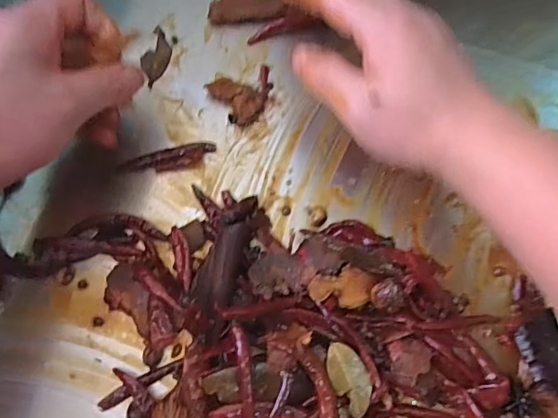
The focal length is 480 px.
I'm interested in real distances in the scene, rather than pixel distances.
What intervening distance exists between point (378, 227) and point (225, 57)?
0.15m

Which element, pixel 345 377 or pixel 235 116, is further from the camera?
pixel 235 116

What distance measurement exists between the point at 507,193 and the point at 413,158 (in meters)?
0.05

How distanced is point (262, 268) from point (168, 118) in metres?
0.12

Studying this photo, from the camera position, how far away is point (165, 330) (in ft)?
0.90

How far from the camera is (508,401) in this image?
27.5 cm

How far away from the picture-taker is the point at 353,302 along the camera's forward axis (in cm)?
28.0

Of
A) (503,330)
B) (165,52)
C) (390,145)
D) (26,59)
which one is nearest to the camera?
(26,59)

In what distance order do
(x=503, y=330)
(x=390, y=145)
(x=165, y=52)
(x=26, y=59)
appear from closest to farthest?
(x=26, y=59), (x=390, y=145), (x=503, y=330), (x=165, y=52)

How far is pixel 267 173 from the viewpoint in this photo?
1.016ft

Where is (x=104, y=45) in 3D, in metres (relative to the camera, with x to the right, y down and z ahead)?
(-0.093, -0.088, 0.254)

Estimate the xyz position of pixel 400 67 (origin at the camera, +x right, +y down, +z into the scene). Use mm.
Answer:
(58, -67, 233)

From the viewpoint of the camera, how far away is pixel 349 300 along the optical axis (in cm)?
28.0

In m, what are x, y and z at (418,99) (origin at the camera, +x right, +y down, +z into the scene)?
(0.067, -0.052, 0.234)

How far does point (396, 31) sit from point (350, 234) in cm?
11.7

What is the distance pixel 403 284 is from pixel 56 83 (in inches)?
8.30

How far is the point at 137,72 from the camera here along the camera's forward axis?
26.6 cm

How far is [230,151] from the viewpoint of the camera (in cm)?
31.1

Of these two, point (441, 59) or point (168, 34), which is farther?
point (168, 34)

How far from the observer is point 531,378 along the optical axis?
0.916 ft

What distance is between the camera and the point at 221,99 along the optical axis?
0.32m

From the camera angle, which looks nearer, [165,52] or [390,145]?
[390,145]

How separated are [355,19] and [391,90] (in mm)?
44
